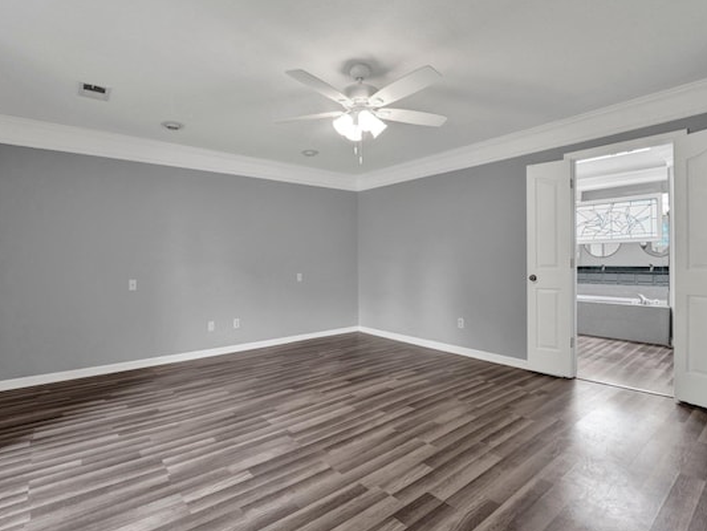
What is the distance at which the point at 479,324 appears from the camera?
4.66 m

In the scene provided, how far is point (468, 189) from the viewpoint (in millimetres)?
4756

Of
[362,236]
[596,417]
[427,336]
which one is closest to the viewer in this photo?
[596,417]

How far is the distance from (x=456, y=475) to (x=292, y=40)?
276 cm

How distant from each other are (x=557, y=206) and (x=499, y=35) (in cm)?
217

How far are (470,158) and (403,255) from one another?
5.41 feet

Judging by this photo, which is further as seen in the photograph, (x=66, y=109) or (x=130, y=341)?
(x=130, y=341)

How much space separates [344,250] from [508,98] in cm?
350

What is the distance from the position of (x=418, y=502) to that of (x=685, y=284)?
2901 millimetres

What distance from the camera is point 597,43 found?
7.93 feet

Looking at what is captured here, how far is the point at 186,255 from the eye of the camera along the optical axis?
4621 millimetres

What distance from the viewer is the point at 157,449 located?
248 cm

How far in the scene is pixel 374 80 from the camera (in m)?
2.85

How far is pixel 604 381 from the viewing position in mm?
3760

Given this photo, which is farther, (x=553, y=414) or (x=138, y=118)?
(x=138, y=118)

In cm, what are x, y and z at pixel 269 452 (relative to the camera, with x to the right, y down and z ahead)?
(-53, 119, 243)

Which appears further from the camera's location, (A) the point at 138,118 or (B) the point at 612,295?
(B) the point at 612,295

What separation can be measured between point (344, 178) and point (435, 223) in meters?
1.79

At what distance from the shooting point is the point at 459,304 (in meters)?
4.88

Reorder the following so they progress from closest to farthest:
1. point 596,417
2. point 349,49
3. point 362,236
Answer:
point 349,49 → point 596,417 → point 362,236

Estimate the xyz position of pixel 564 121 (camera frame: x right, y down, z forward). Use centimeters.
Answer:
(211, -145, 378)

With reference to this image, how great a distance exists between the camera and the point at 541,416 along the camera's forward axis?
2.95 m

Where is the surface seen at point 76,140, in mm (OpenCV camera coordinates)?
(-2880, -1307, 3898)
